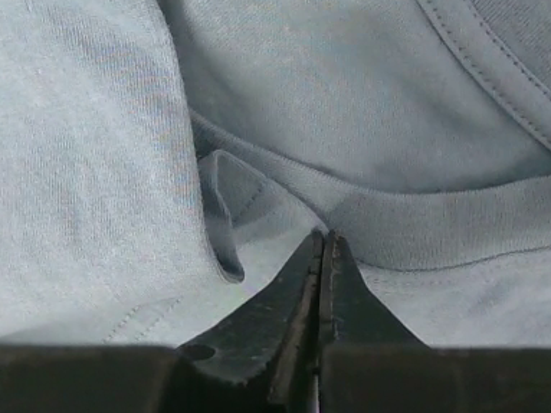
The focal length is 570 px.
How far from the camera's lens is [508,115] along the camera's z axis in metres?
0.13

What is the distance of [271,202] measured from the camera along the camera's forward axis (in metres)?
0.15

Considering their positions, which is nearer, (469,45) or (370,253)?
(469,45)

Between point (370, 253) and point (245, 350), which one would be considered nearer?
point (245, 350)

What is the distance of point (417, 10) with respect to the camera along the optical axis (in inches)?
4.87

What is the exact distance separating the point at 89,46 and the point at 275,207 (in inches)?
2.28

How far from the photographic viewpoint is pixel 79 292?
0.16 m

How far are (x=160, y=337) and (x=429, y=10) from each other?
0.389 ft

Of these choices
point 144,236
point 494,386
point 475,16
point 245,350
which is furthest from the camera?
point 144,236

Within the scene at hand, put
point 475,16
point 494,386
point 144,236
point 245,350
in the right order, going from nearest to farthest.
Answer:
point 494,386
point 245,350
point 475,16
point 144,236

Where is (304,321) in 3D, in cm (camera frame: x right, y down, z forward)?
(0.5, 1.8, 9.1)

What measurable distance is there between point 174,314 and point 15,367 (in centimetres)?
13.5

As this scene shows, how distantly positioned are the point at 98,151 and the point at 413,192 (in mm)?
80

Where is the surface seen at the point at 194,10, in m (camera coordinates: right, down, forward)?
(-0.018, -0.044, 0.127)

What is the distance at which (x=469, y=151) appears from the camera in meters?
0.14

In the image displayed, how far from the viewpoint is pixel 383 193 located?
144 millimetres

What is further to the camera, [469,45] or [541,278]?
[541,278]

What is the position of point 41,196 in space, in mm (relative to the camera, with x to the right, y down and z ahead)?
(-59, -3, 151)

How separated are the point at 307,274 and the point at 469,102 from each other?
5.9cm

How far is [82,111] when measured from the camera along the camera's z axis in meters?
0.14

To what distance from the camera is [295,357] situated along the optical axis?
74 mm

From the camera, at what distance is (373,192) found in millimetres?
145
